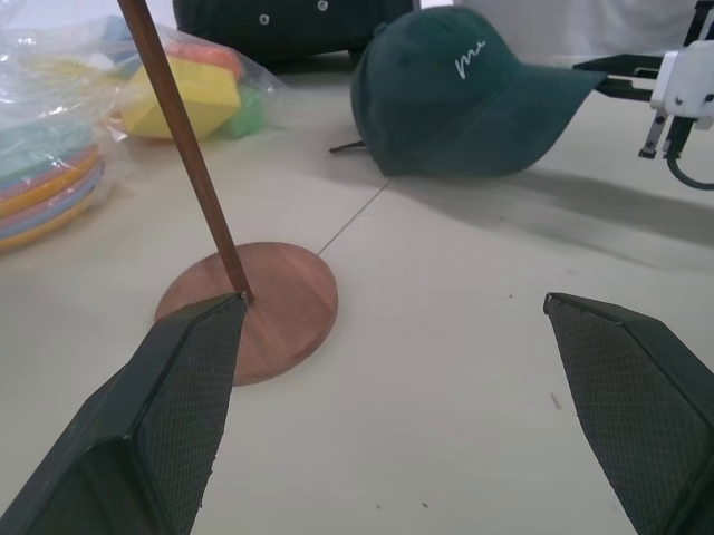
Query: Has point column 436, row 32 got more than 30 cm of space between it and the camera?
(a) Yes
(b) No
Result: a
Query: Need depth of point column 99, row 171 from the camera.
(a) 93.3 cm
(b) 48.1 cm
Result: b
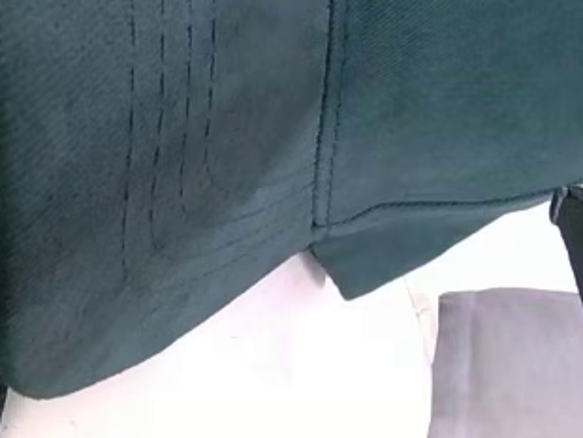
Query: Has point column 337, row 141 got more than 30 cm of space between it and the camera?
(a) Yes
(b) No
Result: b
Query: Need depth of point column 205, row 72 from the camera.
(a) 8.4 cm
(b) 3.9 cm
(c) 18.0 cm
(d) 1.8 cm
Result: a
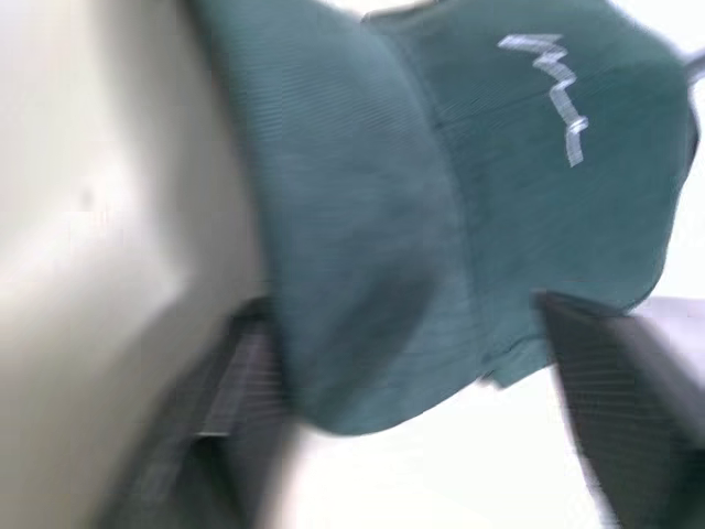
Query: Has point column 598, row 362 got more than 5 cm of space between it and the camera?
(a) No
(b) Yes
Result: b
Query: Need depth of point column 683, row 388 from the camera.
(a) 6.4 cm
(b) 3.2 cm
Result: a
